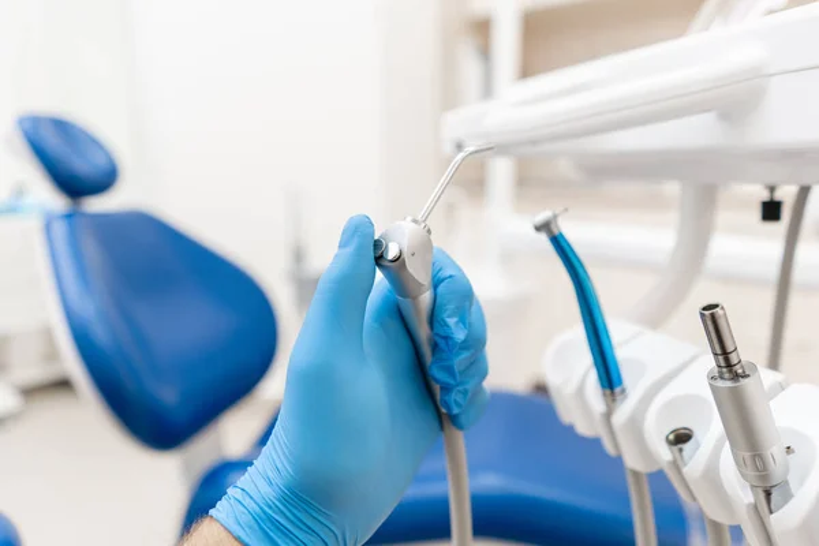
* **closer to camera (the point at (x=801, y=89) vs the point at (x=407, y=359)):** point at (x=801, y=89)
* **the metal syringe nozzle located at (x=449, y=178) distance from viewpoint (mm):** 696
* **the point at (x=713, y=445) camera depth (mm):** 643
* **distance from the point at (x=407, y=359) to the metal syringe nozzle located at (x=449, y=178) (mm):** 152
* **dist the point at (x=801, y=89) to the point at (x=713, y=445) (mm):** 254
